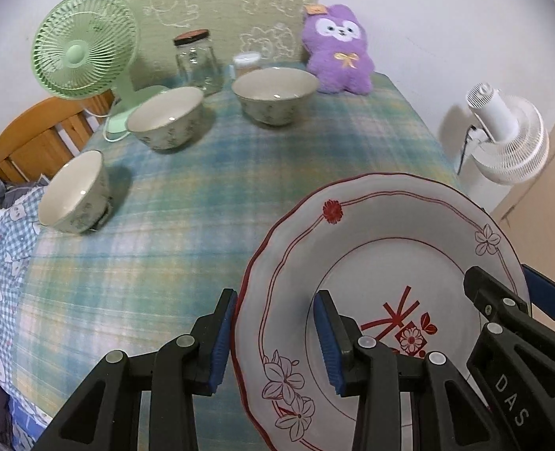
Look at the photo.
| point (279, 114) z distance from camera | 304 mm |
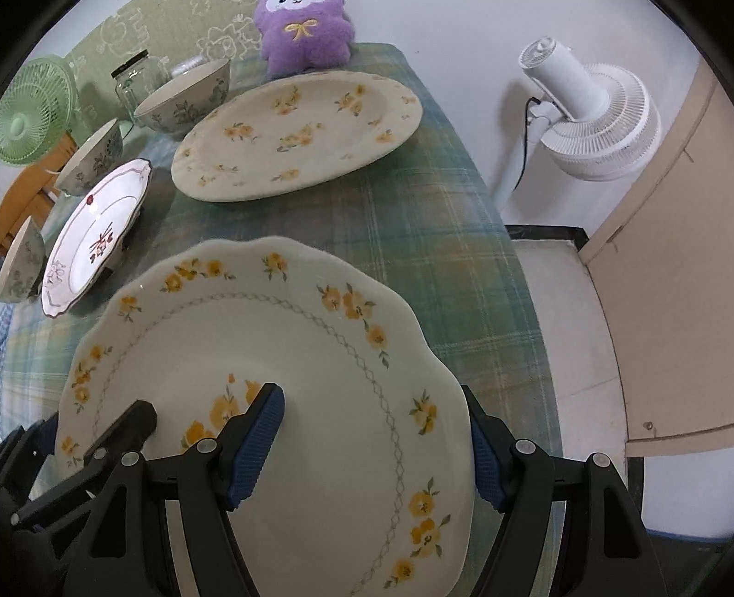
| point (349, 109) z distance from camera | 218 mm |
